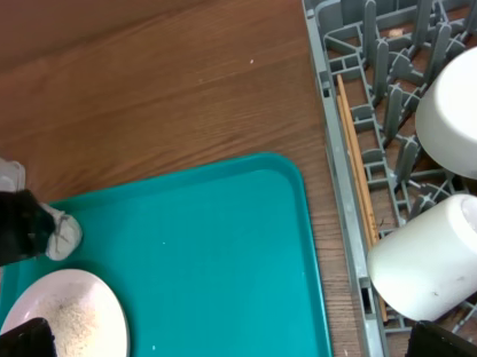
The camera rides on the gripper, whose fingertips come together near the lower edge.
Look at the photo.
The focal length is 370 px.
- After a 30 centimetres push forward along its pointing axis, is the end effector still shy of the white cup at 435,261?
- no
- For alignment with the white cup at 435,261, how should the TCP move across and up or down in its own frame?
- right by 14.1 centimetres, then down by 7.0 centimetres
